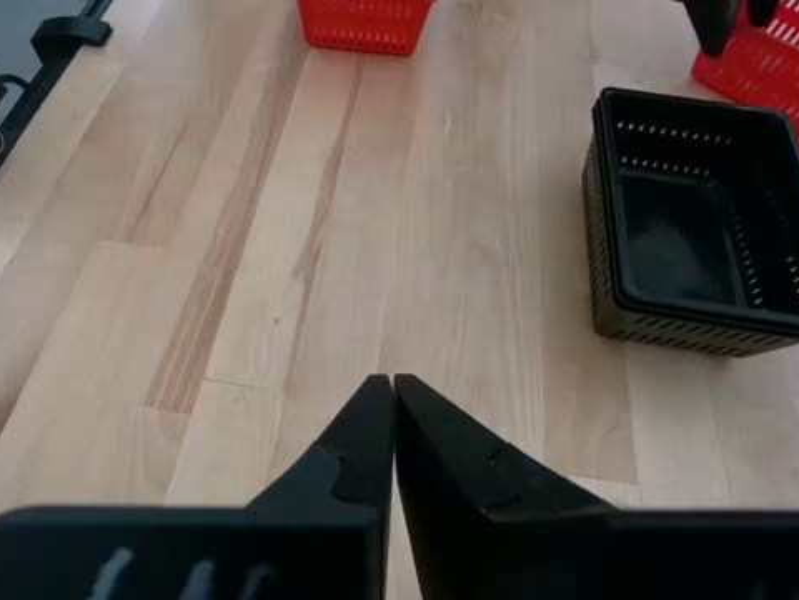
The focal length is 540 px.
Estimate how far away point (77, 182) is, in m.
0.360
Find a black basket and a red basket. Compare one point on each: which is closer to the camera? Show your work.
Black basket: pixel (719, 269), depth ≈ 33.1 cm
Red basket: pixel (367, 25), depth ≈ 41.1 cm
Comparison: 33.1 < 41.1
Closer: black basket
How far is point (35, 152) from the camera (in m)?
0.373
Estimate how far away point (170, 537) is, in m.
0.035
